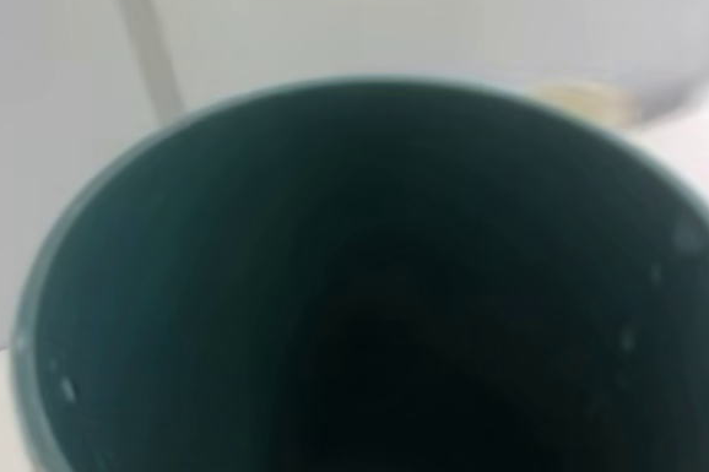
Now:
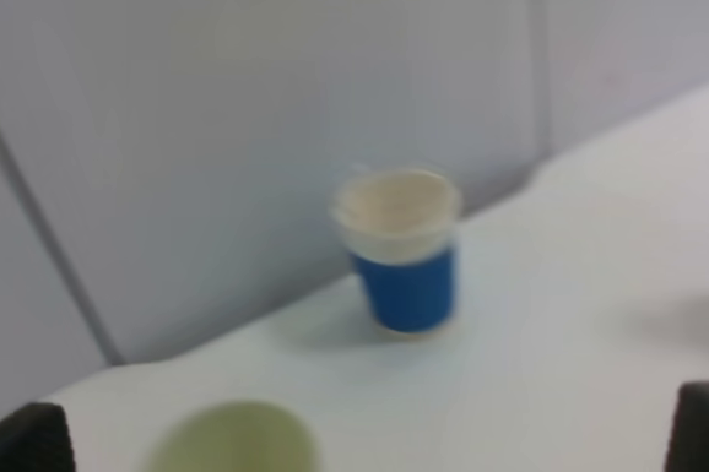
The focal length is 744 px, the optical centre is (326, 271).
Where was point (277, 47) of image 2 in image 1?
out of view
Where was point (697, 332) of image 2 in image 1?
out of view
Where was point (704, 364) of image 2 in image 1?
out of view
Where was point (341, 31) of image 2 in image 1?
out of view
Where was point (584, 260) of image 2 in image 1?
out of view
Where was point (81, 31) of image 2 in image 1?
out of view
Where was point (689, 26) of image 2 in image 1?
out of view
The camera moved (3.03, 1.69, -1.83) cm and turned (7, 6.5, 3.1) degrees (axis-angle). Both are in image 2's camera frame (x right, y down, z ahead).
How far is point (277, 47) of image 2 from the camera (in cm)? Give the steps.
In image 1: out of view, so can't triangulate
Estimated depth ≈ 47.4 cm
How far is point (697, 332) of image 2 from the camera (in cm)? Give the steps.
In image 1: out of view, so can't triangulate
Estimated depth ≈ 43.4 cm
